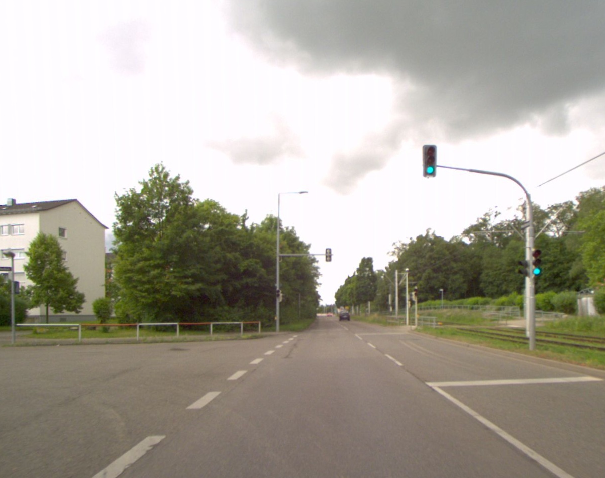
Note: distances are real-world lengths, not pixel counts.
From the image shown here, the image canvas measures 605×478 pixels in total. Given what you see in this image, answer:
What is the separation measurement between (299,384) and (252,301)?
3098cm

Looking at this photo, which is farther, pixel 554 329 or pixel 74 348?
pixel 554 329

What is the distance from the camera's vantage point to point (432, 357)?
14.5 metres

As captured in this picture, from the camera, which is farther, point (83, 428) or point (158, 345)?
point (158, 345)

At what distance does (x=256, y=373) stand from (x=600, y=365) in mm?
8426

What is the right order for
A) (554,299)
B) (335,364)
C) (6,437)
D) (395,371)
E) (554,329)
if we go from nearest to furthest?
(6,437), (395,371), (335,364), (554,329), (554,299)

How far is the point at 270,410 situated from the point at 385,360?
7.29m

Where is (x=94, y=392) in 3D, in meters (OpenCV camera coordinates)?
(-4.39, 3.29, 9.63)

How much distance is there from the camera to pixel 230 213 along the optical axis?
38.6 meters

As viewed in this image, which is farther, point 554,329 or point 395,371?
point 554,329

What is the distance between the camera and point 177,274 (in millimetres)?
29297

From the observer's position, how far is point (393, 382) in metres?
9.55

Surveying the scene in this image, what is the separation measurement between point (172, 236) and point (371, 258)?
49.0 m

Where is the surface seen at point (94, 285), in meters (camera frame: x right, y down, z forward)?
(-27.09, 6.47, 62.12)

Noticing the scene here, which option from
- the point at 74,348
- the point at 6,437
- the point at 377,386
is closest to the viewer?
the point at 6,437

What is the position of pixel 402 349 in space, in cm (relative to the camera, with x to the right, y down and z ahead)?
(402, 443, 1745)

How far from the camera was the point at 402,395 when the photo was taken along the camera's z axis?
815cm

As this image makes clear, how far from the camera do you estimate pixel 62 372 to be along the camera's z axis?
12.8 meters

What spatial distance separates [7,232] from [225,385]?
5977 centimetres

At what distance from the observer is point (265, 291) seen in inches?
1428

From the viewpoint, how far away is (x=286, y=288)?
3689cm

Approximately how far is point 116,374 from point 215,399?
5028 millimetres

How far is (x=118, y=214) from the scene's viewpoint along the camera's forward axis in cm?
2919
